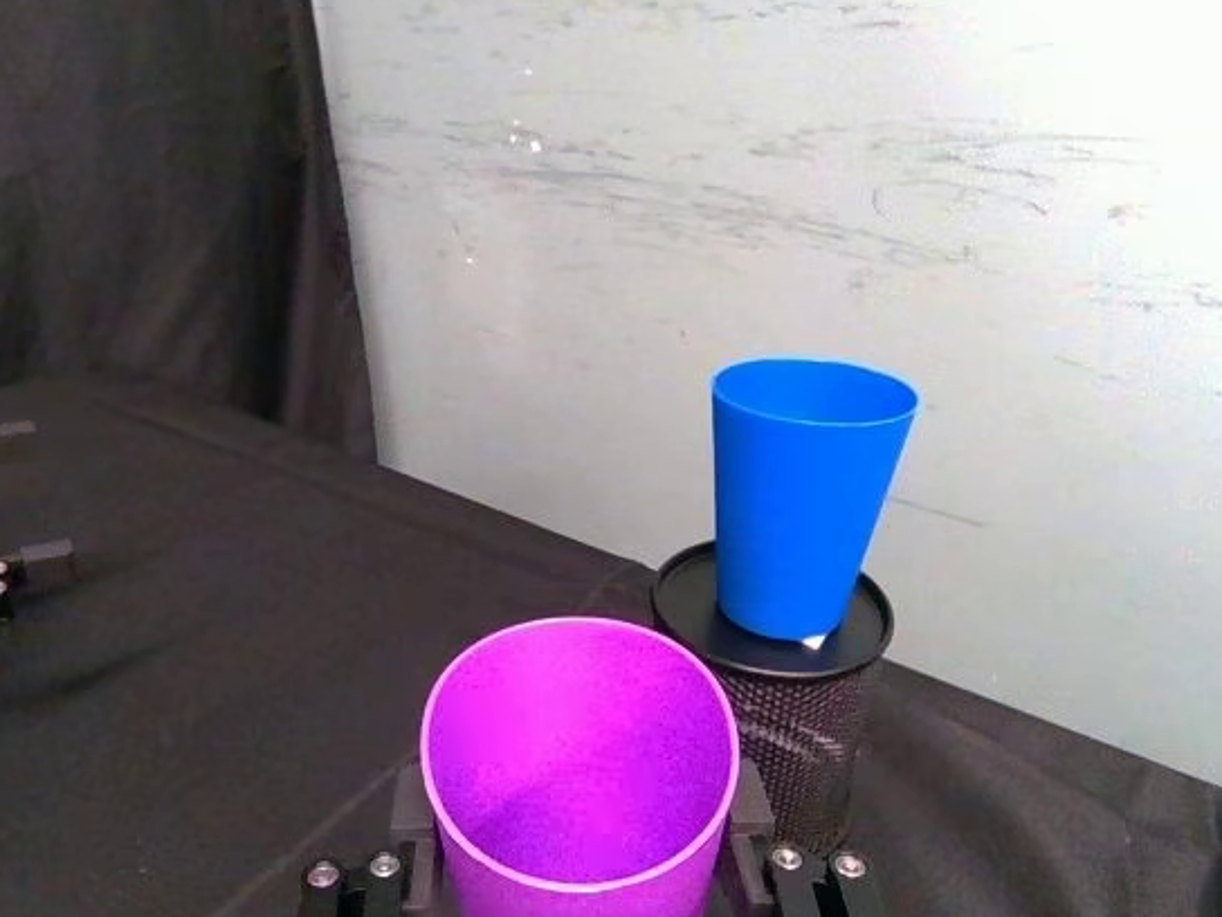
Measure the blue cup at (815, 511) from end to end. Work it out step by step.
Real size ≈ 9.8 cm
Endpoints: (815, 360), (815, 634)
Size in pixels = 634 - 360 = 274 px
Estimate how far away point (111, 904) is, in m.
0.319
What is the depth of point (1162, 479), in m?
0.550
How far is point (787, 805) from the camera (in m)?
0.312
